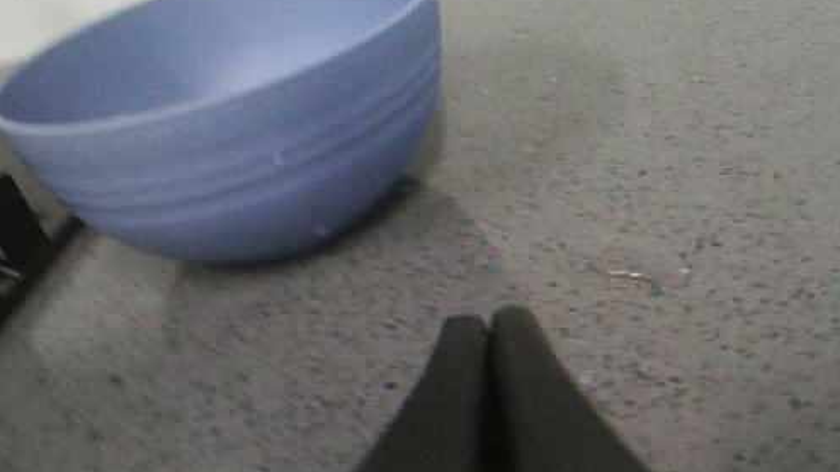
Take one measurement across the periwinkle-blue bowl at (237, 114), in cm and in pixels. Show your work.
True size ≈ 12.0 cm
Opposite edges: (40, 177), (439, 63)
Apparent size = sqrt((439 - 40)^2 + (177 - 63)^2) = 415 px
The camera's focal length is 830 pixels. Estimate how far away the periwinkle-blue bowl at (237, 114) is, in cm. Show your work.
Distance = focal length * true size / apparent size = 830 * 12.0 / 415 = 24.0 cm
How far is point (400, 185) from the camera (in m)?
0.309
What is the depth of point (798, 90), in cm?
30.8
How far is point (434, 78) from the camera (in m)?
0.271
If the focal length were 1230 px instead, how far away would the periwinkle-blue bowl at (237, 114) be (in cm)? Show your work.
Distance = focal length * true size / apparent size = 1230 * 12.0 / 415 = 35.6 cm
